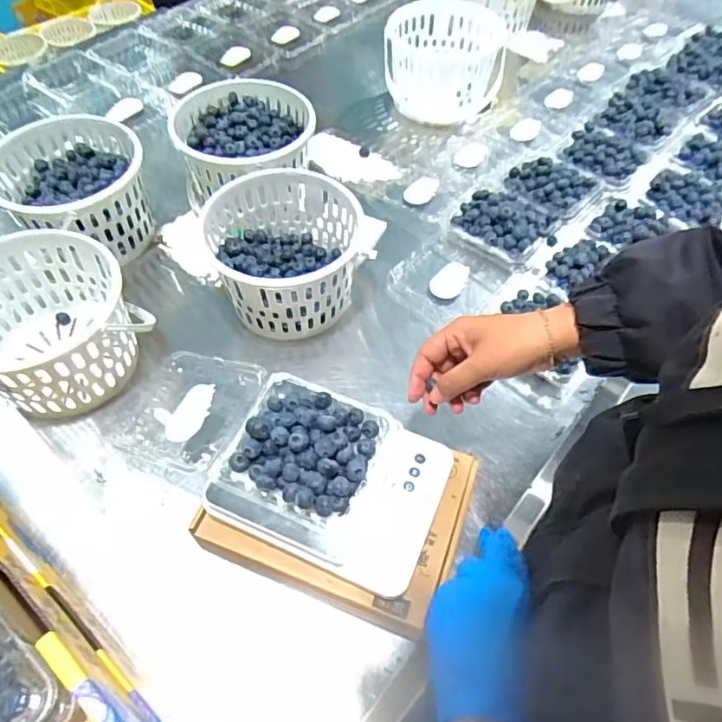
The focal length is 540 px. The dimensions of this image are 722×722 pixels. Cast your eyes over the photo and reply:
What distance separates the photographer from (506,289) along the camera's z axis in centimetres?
67.4

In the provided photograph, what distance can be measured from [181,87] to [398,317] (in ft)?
2.34

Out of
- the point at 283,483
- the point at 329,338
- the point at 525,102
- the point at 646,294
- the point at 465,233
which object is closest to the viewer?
the point at 646,294

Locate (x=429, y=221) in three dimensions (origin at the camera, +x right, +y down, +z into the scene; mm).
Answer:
(94, -192, 744)

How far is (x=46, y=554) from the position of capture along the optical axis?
50.1 cm

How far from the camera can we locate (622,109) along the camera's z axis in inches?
34.92

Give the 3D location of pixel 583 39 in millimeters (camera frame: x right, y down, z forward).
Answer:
(454, -658, 1111)

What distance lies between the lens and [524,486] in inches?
21.12

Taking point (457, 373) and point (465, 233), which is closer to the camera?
point (457, 373)

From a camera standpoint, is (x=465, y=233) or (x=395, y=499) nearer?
(x=395, y=499)

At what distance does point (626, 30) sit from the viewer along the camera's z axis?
1140mm

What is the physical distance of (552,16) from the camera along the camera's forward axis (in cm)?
116.7

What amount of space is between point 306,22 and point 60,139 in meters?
0.71

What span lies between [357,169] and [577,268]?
368 mm

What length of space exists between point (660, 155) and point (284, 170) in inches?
23.36

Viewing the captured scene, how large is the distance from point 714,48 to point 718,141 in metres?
0.34

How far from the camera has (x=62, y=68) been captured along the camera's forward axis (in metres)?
1.02

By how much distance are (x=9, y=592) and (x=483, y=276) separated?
572mm

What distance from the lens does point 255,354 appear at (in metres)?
0.64

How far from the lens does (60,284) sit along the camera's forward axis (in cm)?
63.4

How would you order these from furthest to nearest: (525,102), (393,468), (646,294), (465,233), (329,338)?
(525,102), (465,233), (329,338), (393,468), (646,294)

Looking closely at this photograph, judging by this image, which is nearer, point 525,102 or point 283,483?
point 283,483

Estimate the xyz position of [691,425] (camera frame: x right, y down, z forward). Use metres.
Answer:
(0.115, 0.023, 0.190)
